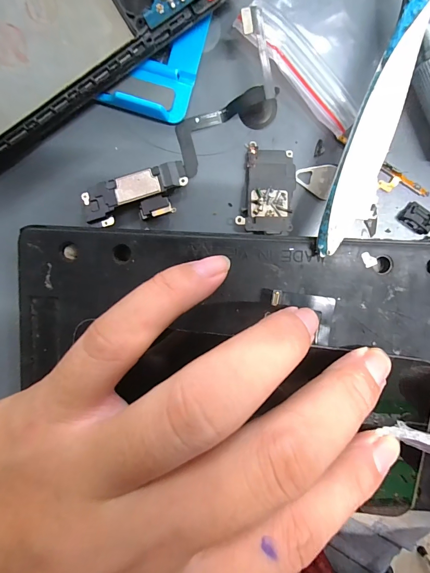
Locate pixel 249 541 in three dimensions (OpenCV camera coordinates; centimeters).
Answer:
(1.0, 7.4, 9.2)

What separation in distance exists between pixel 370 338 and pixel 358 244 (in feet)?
0.122

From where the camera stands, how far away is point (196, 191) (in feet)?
0.437

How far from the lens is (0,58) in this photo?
0.114 metres

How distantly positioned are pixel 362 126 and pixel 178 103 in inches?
2.76

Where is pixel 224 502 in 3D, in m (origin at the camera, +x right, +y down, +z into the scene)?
(0.002, 0.053, 0.077)

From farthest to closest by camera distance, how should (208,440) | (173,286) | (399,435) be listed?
(399,435)
(173,286)
(208,440)

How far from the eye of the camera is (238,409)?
0.245 ft

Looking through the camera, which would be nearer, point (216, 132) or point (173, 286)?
point (173, 286)

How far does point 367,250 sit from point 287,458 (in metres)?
0.080

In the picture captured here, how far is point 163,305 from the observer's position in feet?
0.307

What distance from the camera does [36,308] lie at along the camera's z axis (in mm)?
123

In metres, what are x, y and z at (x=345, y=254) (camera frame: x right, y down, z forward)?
(0.050, -0.012, 0.120)

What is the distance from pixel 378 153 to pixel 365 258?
3.7 cm

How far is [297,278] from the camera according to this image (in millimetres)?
121

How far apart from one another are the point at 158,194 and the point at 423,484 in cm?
16.0

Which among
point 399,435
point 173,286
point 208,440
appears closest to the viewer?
point 208,440

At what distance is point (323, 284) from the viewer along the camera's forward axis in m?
0.121

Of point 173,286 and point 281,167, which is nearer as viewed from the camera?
point 173,286

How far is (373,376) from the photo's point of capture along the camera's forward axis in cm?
10.9

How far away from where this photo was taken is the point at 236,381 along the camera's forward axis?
76 millimetres

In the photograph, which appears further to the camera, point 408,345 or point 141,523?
point 408,345
